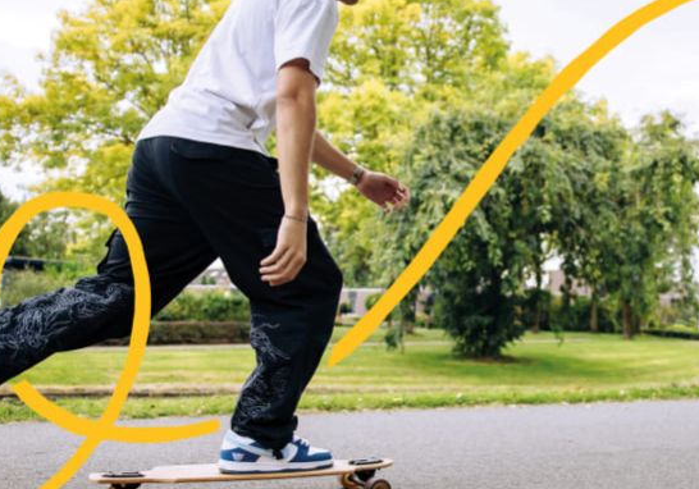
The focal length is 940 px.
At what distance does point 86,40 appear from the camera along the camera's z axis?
2533 centimetres

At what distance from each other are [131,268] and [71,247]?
24.9 m

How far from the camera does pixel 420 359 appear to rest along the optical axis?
19753 millimetres

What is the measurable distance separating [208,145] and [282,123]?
32 cm

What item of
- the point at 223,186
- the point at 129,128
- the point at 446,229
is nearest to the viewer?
the point at 223,186

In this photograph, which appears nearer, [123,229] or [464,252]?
[123,229]

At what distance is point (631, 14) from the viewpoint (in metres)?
4.27

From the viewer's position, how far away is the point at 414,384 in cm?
1452

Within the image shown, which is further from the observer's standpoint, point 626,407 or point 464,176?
point 464,176

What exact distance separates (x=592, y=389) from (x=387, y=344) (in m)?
9.46

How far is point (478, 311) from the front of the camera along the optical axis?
1978 centimetres

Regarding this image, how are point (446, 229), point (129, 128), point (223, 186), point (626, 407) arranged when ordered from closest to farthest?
point (223, 186), point (446, 229), point (626, 407), point (129, 128)

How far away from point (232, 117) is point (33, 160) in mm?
23437

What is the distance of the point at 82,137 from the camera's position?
2572 centimetres

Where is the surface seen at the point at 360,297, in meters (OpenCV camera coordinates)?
(0.65, 2.87, 51.92)

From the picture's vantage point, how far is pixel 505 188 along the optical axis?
17437 mm

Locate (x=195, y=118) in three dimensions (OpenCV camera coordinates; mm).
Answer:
(-583, -485, 3685)

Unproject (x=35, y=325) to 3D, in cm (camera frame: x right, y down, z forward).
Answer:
(-114, 29, 364)

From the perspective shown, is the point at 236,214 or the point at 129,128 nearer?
the point at 236,214

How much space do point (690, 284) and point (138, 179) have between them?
1883cm

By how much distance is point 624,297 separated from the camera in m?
19.0

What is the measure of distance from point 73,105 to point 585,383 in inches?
608

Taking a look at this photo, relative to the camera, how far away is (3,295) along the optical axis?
70.4ft
